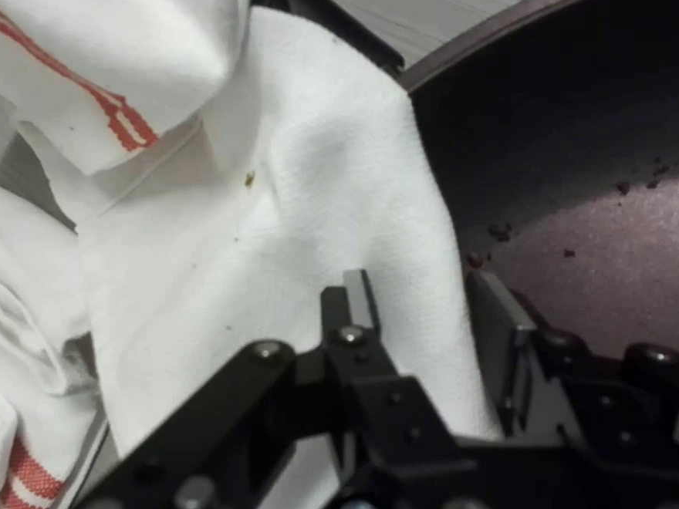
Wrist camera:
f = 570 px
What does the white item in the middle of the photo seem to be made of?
It seems to be made of woven fabric.
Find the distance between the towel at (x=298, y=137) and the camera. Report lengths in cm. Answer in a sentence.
The depth of the towel at (x=298, y=137) is 15.2 centimeters.
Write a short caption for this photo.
A black gripper hovers over white cloths with red stripes, next to a dark pan with crumbs in it.
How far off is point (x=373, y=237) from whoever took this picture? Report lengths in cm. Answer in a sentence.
Relative to the camera, point (x=373, y=237) sits at a depth of 15.5 centimeters.
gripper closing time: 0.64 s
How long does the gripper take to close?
0.64 s
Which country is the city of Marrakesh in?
Marrakesh is in Morocco.
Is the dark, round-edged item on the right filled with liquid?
No, it just has a few dark crumbs in it.
